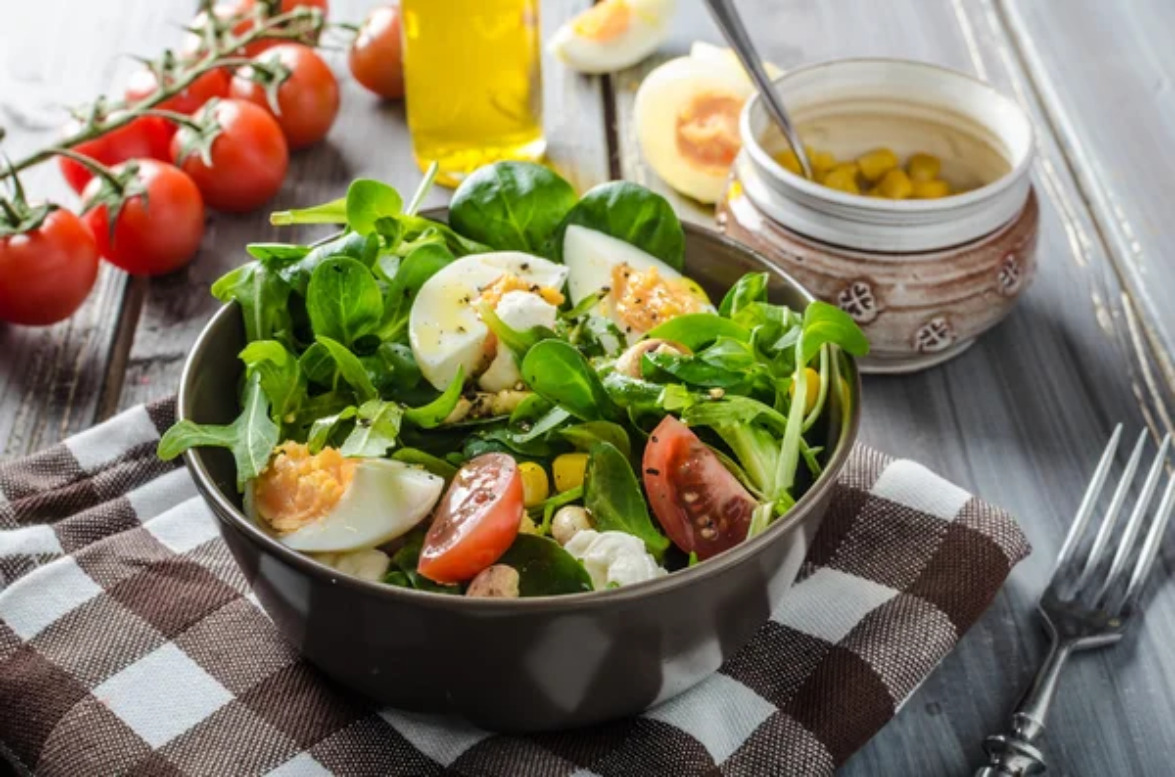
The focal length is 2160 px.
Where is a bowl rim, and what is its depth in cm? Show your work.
Position in the image: (529, 603)
Opposite edges: (218, 515), (835, 480)
Apparent span = sqrt((835 - 218)**2 + (515 - 480)**2) = 618 px
True span ~ 14.6 cm
Distance = focal length * true span / apparent span = 2160 * 14.6 / 618 = 51.0 cm
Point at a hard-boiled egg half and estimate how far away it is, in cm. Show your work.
Position in the image: (339, 500)
Opposite edges: (245, 498), (439, 498)
Apparent span = 439 - 245 = 194 px
True span ~ 4.8 cm
Distance = focal length * true span / apparent span = 2160 * 4.8 / 194 = 53.4 cm
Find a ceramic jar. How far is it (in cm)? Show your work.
Position in the image: (895, 239)
Opposite edges: (754, 98), (1009, 310)
Apparent span = sqrt((1009 - 754)**2 + (310 - 98)**2) = 332 px
True span ~ 10.7 cm
Distance = focal length * true span / apparent span = 2160 * 10.7 / 332 = 69.6 cm
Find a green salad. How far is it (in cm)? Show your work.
Position in the image: (517, 392)
Opposite edges: (183, 421), (846, 398)
Apparent span = sqrt((846 - 183)**2 + (421 - 398)**2) = 663 px
True span ~ 17.2 cm
Distance = focal length * true span / apparent span = 2160 * 17.2 / 663 = 56.0 cm
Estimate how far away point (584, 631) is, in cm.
50.5
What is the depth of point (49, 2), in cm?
93.6
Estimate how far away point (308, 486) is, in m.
0.537
